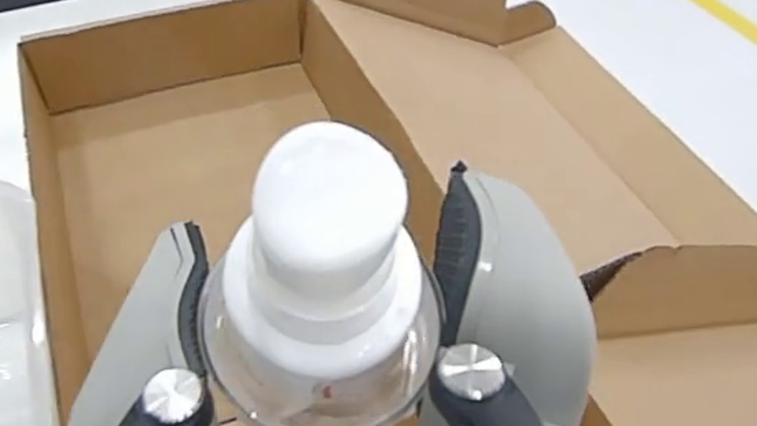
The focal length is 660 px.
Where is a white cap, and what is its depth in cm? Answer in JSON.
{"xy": [322, 276], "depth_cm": 7.9}
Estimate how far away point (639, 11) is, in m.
1.836
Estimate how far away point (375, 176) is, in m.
0.082
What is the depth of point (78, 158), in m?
0.472
